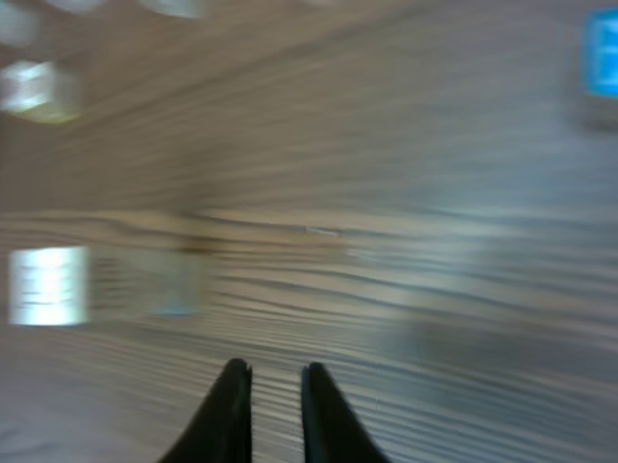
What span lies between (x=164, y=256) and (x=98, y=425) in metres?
0.149

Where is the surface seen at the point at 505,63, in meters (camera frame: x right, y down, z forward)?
(0.085, -0.073, 0.184)

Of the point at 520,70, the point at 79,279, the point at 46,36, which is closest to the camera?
the point at 79,279

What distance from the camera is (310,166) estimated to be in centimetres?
21.8

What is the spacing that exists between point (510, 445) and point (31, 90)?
0.343 metres

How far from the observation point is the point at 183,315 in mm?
245

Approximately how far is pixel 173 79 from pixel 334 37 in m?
0.109

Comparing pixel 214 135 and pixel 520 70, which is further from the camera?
pixel 214 135

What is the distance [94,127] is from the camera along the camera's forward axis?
0.289 metres

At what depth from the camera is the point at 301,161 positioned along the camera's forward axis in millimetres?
220

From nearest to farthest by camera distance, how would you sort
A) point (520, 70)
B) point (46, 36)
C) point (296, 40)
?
point (520, 70) → point (296, 40) → point (46, 36)

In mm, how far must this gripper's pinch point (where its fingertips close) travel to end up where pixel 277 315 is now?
126

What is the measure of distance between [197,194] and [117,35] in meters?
0.141

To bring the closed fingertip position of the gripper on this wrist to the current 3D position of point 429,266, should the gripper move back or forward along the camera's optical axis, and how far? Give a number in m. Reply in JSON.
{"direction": "forward", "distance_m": 0.096}

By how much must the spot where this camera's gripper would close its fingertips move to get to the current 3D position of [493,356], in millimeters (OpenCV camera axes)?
(82, 18, 83)

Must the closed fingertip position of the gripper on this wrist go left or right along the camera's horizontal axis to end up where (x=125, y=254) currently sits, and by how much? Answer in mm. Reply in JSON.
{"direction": "left", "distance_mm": 77}

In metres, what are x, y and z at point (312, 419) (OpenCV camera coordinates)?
(0.000, 0.032, 0.071)

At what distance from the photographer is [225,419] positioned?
0.066m

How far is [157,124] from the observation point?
0.264 m

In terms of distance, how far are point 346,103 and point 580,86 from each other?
0.099 m

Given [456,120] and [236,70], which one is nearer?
[456,120]

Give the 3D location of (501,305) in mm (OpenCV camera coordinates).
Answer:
(80, 31, 178)

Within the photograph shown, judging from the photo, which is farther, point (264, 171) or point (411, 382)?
point (264, 171)

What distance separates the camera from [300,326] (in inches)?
8.42

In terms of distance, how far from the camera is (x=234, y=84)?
24.1cm

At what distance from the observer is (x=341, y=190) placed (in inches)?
8.27

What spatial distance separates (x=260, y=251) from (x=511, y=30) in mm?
157
